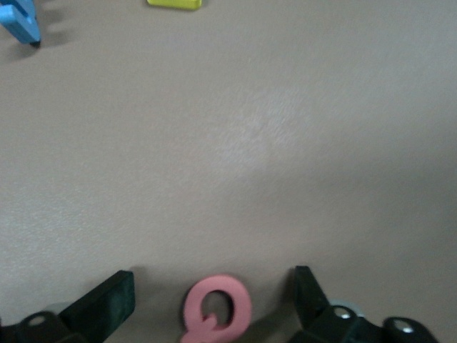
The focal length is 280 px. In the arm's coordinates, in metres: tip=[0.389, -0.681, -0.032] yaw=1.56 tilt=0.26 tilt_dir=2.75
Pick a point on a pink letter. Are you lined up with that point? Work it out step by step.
Pink letter: pixel (216, 309)
Going straight down, the gripper lands at: (213, 279)
Offset right in the picture ≈ 0.001 m
Offset up in the picture ≈ -0.010 m
Picture right, in the arm's axes = (cos(yaw), sin(yaw)) = (cos(1.56), sin(1.56)) = (0.011, 1.000)
Picture up, in the arm's axes = (-sin(yaw), cos(yaw)) = (-1.000, 0.011)
Move = offset right × picture right + offset up × picture up = 0.001 × (0.011, 1.000) + (-0.010) × (-1.000, 0.011) = (0.010, 0.001) m
Goal = tip + move = (0.389, -0.681) + (0.010, 0.001) = (0.399, -0.680) m
Length of the move = √(0.010² + 0.001²) = 0.010 m
Lined up (within 0.02 m)? 0.010 < 0.02, so yes
